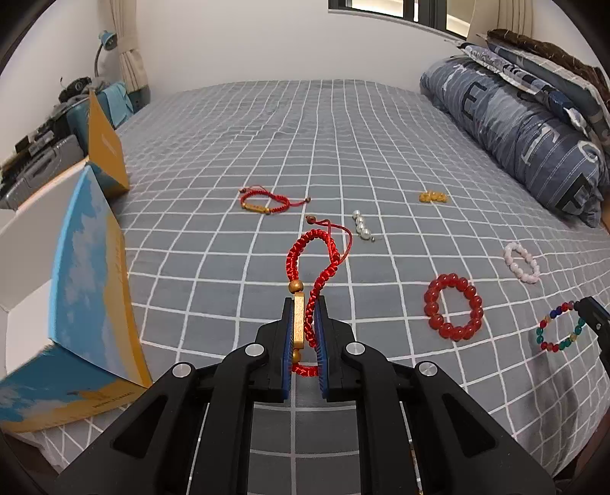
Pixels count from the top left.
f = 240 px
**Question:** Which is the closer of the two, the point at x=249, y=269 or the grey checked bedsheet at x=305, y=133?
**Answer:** The point at x=249, y=269

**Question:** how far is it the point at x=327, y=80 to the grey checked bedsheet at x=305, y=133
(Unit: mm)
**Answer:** About 586 millimeters

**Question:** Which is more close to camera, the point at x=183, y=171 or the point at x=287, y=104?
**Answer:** The point at x=183, y=171

